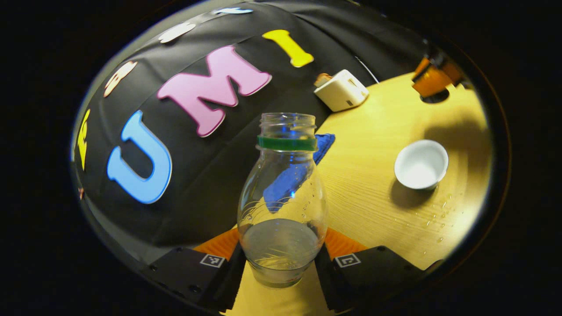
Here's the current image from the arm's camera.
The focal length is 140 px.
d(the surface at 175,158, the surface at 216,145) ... 153 millimetres
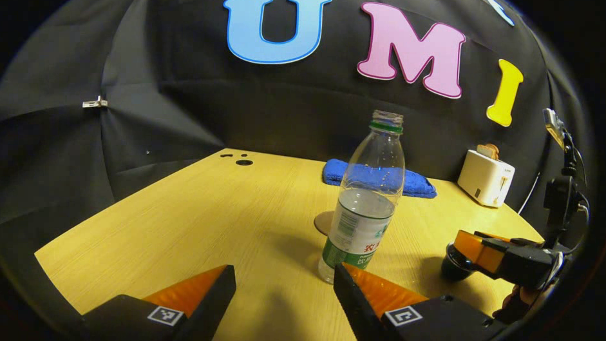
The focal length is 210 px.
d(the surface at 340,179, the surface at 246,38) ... 527 millimetres
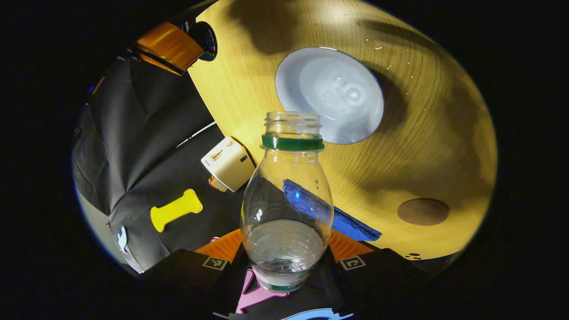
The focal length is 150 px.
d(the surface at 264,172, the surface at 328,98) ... 86 millimetres
